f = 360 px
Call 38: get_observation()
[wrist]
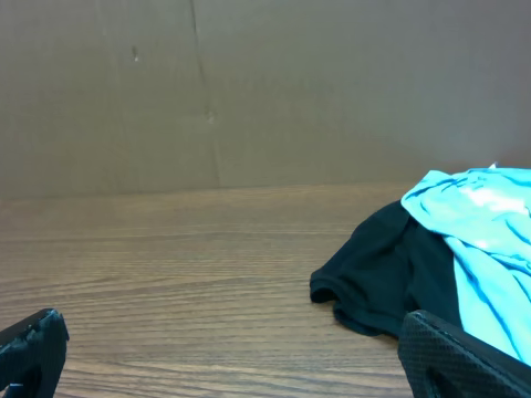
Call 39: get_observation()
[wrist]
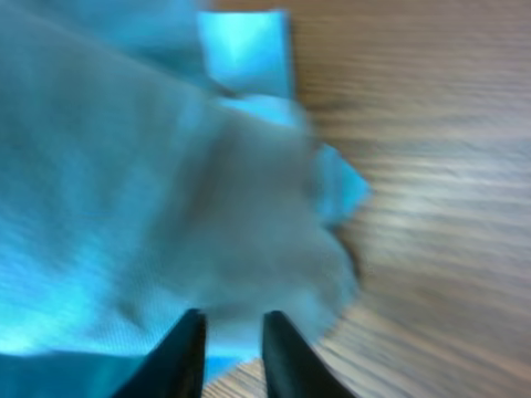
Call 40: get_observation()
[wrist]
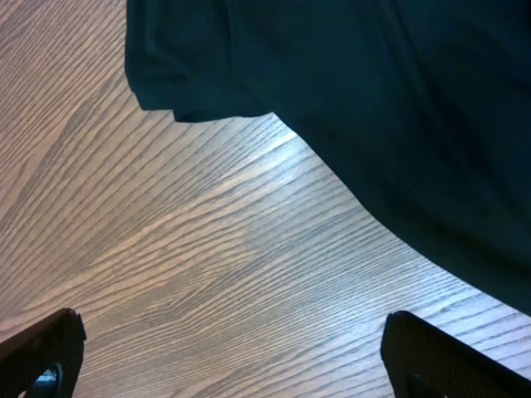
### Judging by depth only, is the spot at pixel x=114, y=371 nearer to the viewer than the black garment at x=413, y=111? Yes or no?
no

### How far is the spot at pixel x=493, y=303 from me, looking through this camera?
269 millimetres

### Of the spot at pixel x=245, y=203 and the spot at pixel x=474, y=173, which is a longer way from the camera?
the spot at pixel x=245, y=203

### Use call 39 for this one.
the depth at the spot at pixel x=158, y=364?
62 millimetres

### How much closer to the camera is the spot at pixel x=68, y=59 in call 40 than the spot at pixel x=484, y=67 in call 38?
258 millimetres

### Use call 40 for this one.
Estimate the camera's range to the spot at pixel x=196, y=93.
259 millimetres

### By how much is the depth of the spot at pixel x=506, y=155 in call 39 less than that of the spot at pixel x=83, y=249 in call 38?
285 millimetres

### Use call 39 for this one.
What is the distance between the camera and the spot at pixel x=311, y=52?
250 millimetres

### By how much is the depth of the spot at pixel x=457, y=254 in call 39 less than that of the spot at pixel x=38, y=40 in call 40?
84 millimetres

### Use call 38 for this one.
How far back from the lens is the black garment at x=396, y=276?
372 millimetres

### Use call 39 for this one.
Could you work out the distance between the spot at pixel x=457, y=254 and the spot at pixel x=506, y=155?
58 millimetres

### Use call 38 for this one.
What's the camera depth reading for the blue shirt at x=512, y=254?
365 millimetres

